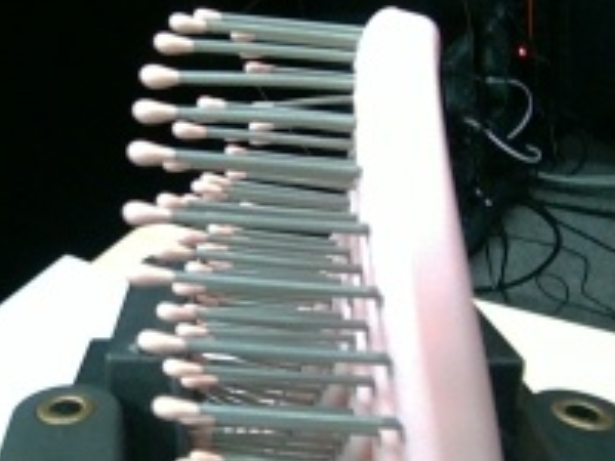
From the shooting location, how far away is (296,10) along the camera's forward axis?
4.072 feet

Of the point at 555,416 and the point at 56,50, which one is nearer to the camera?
the point at 555,416

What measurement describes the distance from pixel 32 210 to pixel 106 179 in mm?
159

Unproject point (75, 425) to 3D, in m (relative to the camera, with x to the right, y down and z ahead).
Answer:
(-0.024, 0.020, 0.066)

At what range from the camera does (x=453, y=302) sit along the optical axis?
0.07 meters

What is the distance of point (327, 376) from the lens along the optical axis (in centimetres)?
7.2

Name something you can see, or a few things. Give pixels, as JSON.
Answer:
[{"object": "hairbrush", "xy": [336, 330]}]

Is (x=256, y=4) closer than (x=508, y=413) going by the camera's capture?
No

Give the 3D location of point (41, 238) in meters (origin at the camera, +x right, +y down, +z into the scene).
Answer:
(-0.476, 0.013, 1.147)

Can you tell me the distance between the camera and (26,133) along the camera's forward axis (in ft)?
3.59

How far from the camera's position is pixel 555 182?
1669mm

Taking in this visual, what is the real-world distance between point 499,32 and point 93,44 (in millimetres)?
879

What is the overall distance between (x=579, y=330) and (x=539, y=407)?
37.7cm

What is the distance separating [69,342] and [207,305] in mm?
448

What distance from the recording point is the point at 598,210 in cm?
156.9

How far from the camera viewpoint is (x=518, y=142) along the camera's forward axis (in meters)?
1.51

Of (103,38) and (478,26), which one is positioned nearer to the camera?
(103,38)

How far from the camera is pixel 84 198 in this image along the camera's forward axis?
47.40 inches
